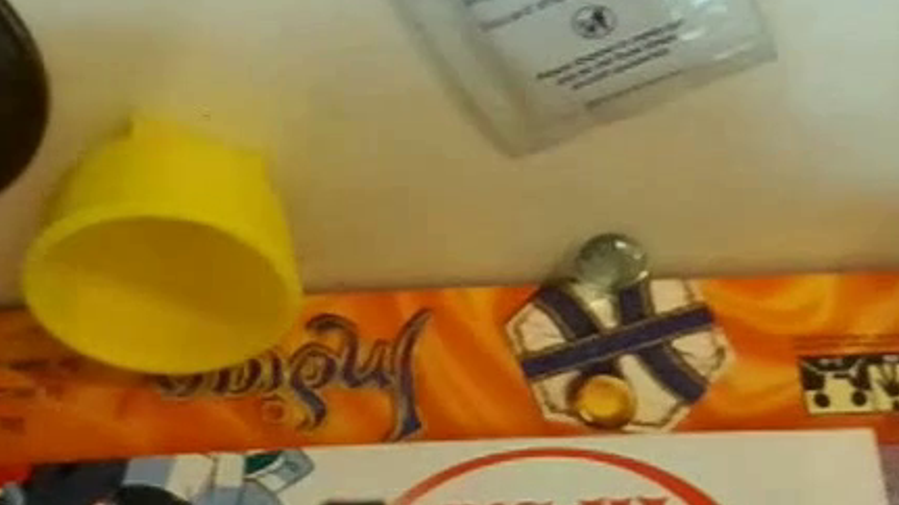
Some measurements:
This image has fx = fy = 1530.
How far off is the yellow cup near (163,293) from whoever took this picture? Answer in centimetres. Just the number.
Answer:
34.7
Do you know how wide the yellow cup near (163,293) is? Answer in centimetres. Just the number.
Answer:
5.6
